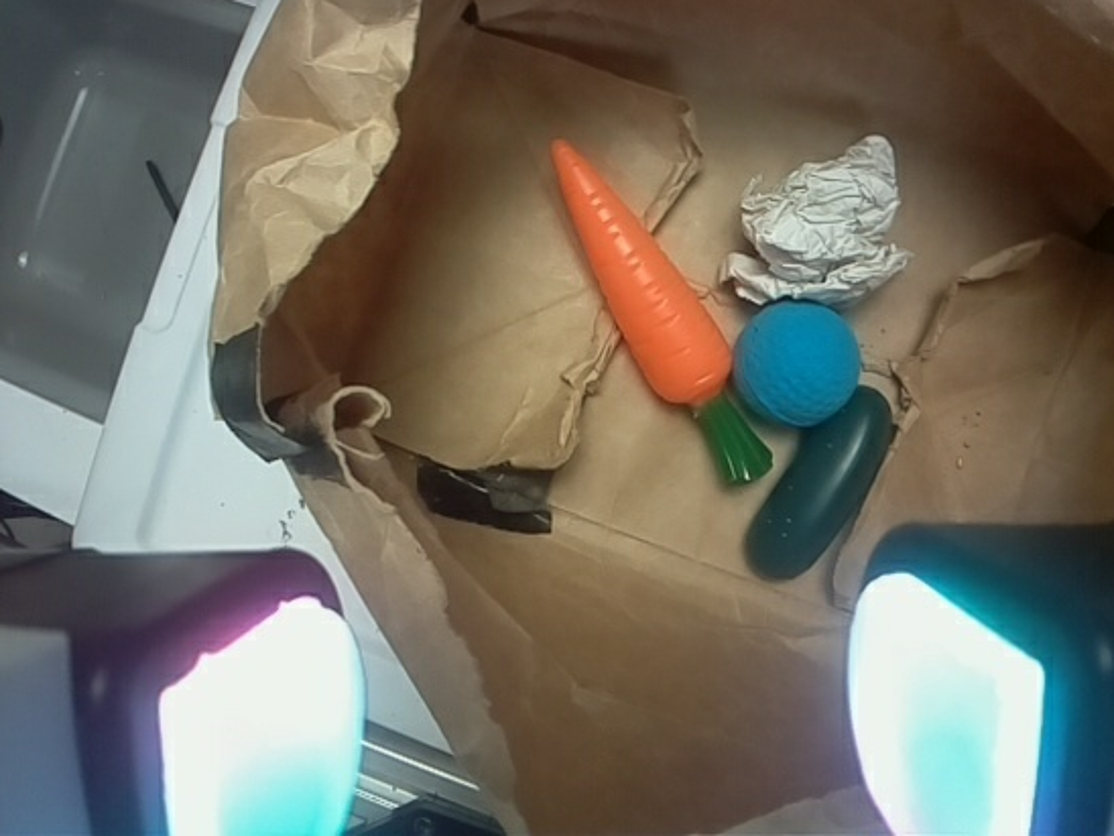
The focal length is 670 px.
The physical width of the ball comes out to 3.7 cm.
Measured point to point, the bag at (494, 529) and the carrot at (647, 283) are 9.7 cm apart.
